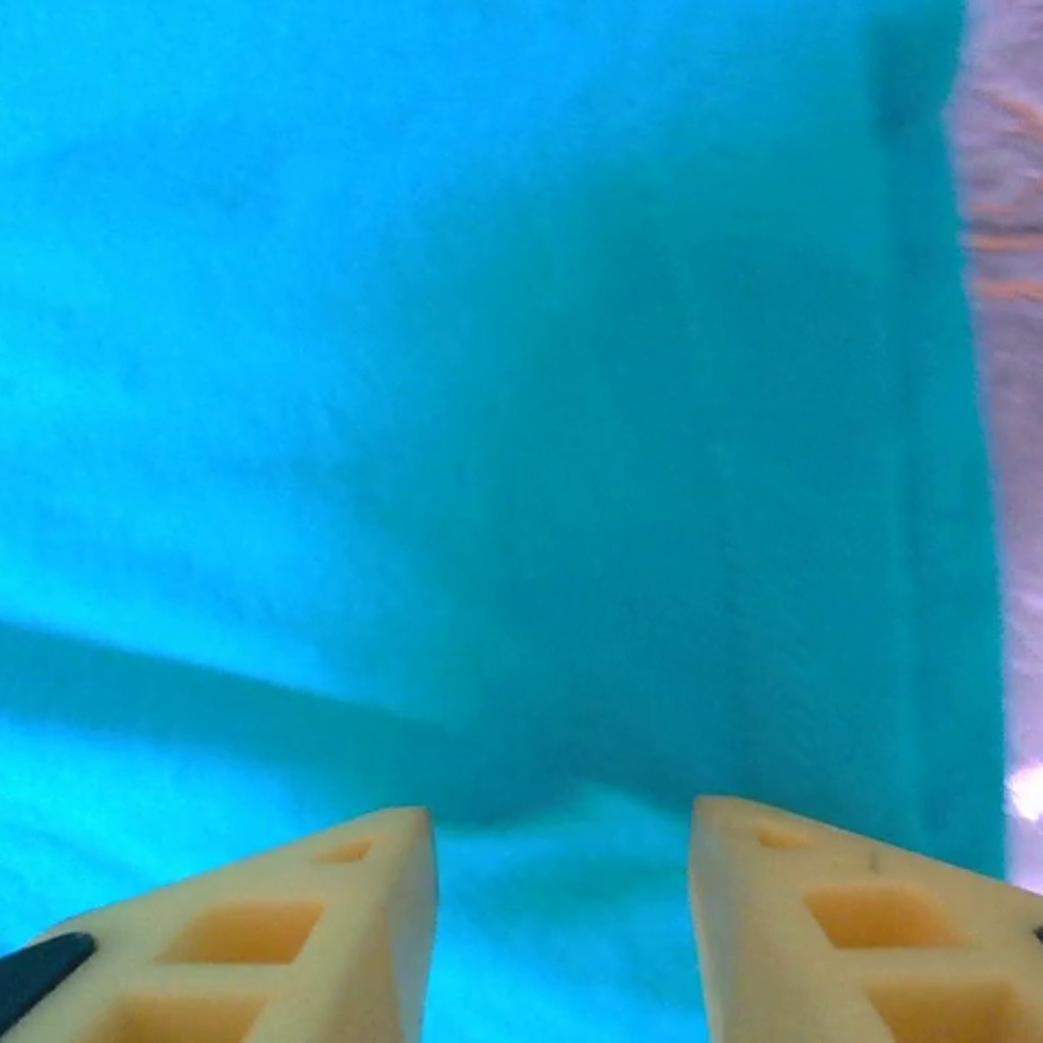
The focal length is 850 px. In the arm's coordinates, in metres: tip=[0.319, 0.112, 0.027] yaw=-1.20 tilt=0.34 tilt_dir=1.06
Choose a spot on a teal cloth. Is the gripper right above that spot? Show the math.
Teal cloth: at (437, 403)
Spot straight below the gripper: (580, 803)
Error right in the picture ≈ -0.015 m
Error up in the picture ≈ 0.048 m
Picture right, in the arm's axes = (cos(yaw), sin(yaw)) = (cos(-1.20), sin(-1.20)) = (0.362, -0.932)
Picture up, in the arm's axes = (-sin(yaw), cos(yaw)) = (0.932, 0.362)
Move = error right · picture right + error up · picture up = -0.015 · (0.362, -0.932) + 0.048 · (0.932, 0.362) = (0.039, 0.031) m
Goal = tip + move = (0.319, 0.112) + (0.039, 0.031) = (0.358, 0.143) m
Length of the move = √(0.039² + 0.031²) = 0.050 m
Lined up (within 0.02 m)? 0.050 ≥ 0.02, so no
